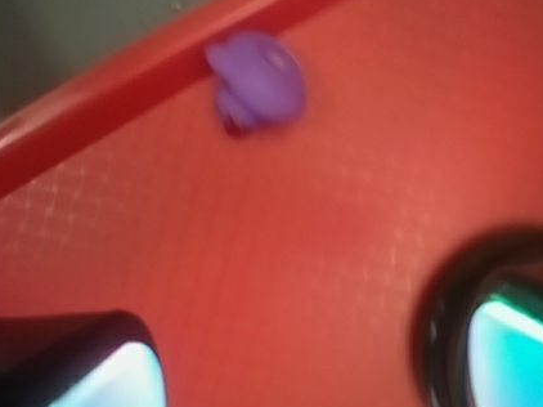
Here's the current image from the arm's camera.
the toy width across: 2.7 centimetres
the toy range from camera: 12.4 centimetres
